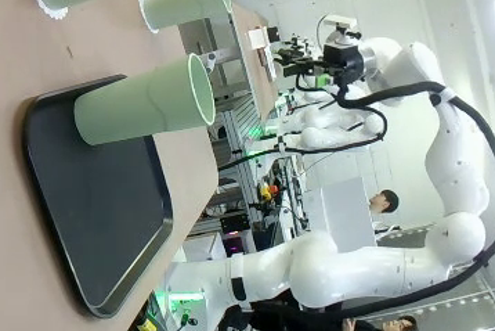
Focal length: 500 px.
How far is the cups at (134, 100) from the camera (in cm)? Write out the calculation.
Physical size ≈ 17.2 cm
Opposite edges: (74, 110), (212, 89)
Apparent size = √((212 - 74)² + (110 - 89)²) = 140 px
Depth = focal length · physical size / apparent size = 500 · 17.2 / 140 = 61.4 cm
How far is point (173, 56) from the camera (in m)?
1.06
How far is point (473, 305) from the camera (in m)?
4.07
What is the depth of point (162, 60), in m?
0.97
